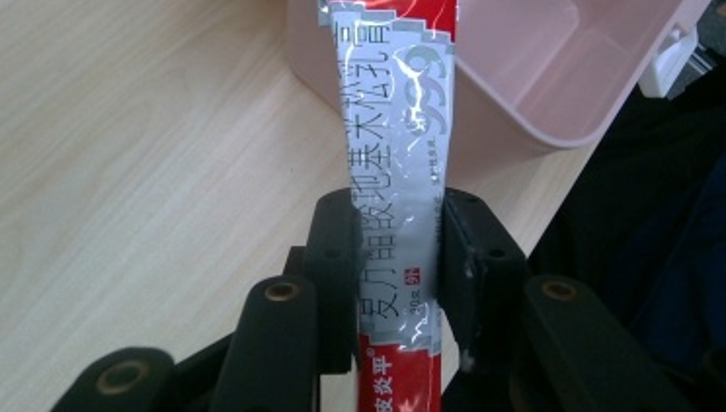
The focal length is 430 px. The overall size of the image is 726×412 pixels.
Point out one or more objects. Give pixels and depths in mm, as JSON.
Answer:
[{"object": "tube", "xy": [393, 88], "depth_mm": 91}]

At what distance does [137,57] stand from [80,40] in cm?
3.3

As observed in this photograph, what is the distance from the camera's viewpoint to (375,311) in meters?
0.10

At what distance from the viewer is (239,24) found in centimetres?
27.2

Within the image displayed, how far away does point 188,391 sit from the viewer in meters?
0.06

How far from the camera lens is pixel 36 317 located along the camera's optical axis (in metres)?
0.22

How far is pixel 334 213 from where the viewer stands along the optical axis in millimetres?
93

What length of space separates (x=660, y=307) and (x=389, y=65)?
36.2 centimetres

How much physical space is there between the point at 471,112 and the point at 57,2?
10.03 inches

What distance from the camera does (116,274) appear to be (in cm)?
23.6

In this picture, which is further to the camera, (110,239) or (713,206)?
(713,206)

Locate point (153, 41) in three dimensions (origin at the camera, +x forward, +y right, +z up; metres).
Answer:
(0.258, -0.131, 0.102)

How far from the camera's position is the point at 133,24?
257 millimetres

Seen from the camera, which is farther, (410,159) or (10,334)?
(10,334)

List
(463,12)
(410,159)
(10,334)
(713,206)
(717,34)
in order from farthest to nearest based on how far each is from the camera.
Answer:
(717,34)
(713,206)
(463,12)
(10,334)
(410,159)

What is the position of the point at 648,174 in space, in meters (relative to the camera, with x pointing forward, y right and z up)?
(0.377, 0.254, 0.028)

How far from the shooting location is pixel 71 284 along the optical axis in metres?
0.23
